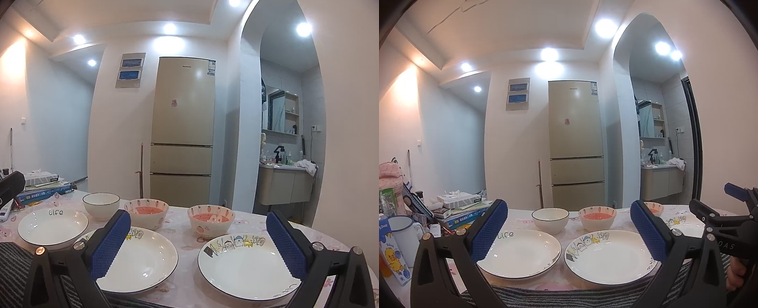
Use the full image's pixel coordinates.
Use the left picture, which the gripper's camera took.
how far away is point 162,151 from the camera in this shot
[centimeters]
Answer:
About 135.0 centimeters
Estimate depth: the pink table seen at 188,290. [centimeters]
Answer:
About 18.9 centimeters
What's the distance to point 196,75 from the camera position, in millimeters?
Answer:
About 1340 millimeters
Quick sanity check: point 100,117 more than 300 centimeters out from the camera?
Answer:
No
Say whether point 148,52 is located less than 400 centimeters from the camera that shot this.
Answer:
Yes
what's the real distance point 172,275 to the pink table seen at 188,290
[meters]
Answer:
About 0.043 meters
